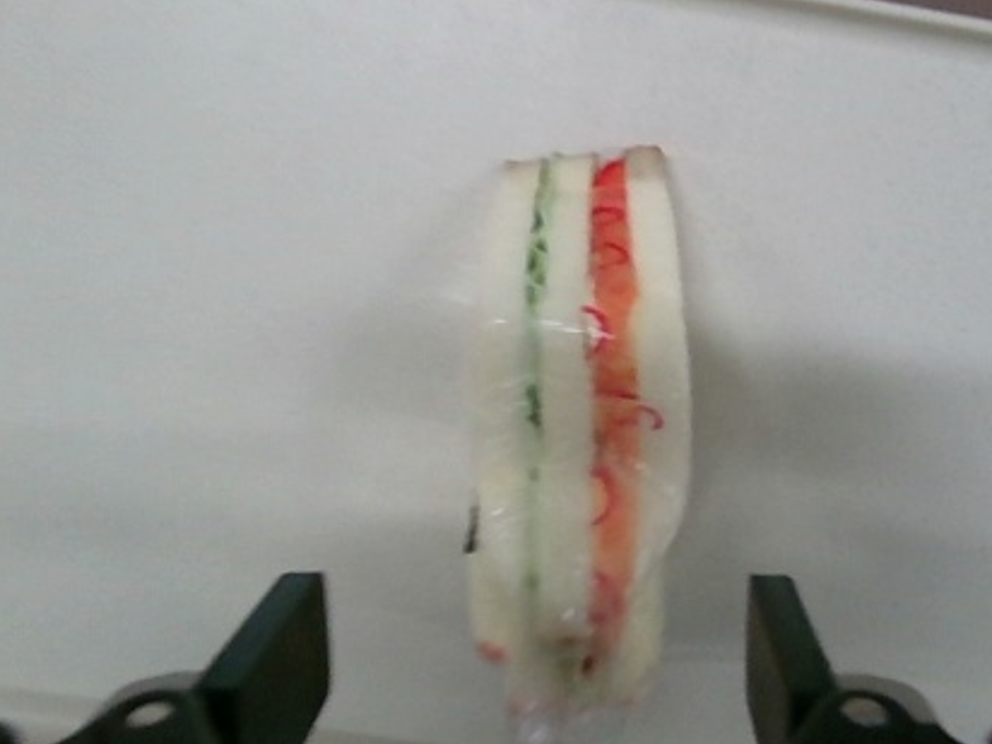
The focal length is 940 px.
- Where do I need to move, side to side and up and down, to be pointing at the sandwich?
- 0.3 cm right, 0.5 cm up
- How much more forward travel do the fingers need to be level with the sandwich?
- Approx. 6.2 cm
